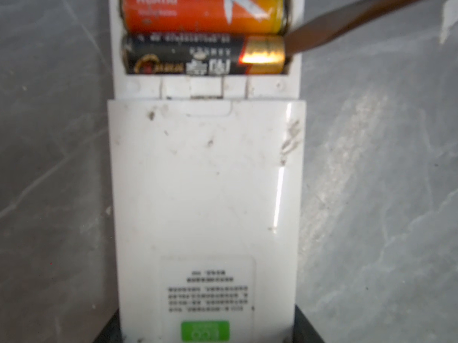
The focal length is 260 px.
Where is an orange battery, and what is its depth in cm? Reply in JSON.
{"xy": [157, 7], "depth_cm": 6.8}
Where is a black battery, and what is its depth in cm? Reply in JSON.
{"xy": [159, 53], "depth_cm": 6.9}
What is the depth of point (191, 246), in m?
0.075
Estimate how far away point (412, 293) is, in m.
0.095
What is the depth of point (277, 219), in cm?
7.4
